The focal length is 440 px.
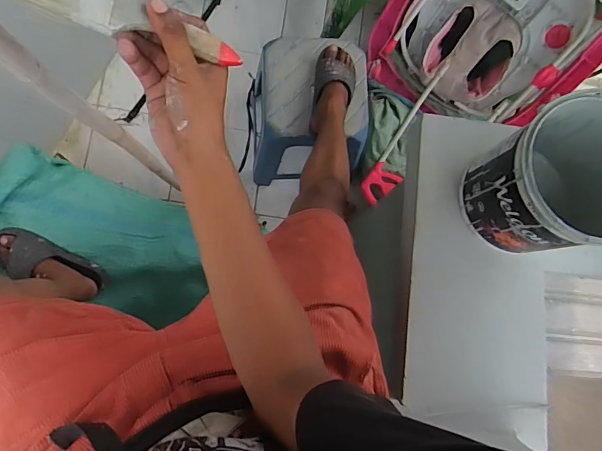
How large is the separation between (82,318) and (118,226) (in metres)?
0.631

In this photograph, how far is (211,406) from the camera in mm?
446

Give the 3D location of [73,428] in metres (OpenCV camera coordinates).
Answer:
(-0.232, 0.207, 0.449)

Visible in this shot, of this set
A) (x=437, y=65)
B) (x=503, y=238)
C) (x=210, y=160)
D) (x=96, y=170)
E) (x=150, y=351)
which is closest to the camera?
(x=210, y=160)

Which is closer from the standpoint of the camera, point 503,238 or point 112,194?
point 503,238

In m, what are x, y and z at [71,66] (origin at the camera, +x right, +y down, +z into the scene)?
(-0.747, -0.516, 1.431)

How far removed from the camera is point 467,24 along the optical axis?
1.290m

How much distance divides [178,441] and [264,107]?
3.103 feet

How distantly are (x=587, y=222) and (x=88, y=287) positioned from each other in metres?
1.035

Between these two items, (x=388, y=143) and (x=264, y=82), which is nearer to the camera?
(x=264, y=82)

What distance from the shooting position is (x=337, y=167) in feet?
2.941

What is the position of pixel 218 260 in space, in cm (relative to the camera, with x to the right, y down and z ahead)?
(-7.6, 3.2, 40.2)

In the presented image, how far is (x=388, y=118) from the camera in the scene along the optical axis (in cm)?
136.4

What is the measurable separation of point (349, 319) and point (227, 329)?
194mm

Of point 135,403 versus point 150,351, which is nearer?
point 135,403

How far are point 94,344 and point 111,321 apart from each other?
45mm

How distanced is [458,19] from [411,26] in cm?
13.8

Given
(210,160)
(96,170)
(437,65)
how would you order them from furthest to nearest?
(96,170) > (437,65) > (210,160)

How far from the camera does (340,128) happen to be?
101.4 centimetres

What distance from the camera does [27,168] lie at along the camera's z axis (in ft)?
3.432

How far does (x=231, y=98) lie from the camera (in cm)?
153.8

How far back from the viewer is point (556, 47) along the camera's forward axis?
1222mm

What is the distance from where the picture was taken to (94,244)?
3.679ft
